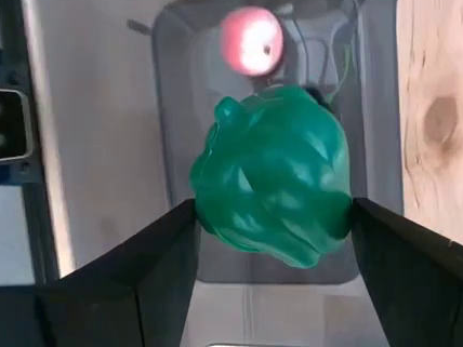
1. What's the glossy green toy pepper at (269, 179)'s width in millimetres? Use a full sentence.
The physical width of the glossy green toy pepper at (269, 179) comes out to 44 millimetres.
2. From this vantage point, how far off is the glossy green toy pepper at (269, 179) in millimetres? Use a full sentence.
The z-distance from the camera to the glossy green toy pepper at (269, 179) is 88 millimetres.
